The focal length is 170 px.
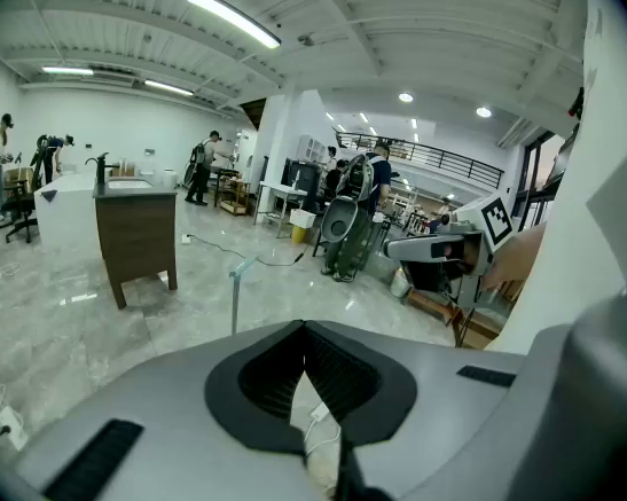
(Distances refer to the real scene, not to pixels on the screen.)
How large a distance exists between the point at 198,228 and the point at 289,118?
94.05 inches

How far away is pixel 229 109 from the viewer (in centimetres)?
376.7

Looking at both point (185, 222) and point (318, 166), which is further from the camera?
point (318, 166)

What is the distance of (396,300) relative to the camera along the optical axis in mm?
1875

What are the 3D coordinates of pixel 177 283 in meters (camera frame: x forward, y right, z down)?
(1.131, -1.063, 0.281)

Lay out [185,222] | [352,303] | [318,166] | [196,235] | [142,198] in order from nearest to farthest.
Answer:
1. [142,198]
2. [352,303]
3. [196,235]
4. [185,222]
5. [318,166]

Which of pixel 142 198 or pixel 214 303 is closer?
pixel 142 198

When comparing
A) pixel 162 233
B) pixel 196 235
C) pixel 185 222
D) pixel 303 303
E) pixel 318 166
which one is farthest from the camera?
pixel 318 166

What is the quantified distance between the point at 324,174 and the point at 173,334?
3.618m

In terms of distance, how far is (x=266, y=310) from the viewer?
125.2cm

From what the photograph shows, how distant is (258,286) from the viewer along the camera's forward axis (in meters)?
1.478

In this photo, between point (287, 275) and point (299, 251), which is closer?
point (287, 275)

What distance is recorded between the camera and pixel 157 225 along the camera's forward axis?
79.7 centimetres

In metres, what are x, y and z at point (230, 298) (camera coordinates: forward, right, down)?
(1.228, -0.625, 0.378)

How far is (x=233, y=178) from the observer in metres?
3.086

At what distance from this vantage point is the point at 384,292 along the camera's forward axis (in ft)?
6.520

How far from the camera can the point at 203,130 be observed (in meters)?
3.743

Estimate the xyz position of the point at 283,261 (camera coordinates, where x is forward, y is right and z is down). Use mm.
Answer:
(1998, -346, 136)

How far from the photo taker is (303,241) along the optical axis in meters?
2.758

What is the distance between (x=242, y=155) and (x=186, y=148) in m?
1.677

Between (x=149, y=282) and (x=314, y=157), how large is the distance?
15.419 feet

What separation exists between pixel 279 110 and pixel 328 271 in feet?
10.983

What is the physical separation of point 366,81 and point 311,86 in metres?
0.985
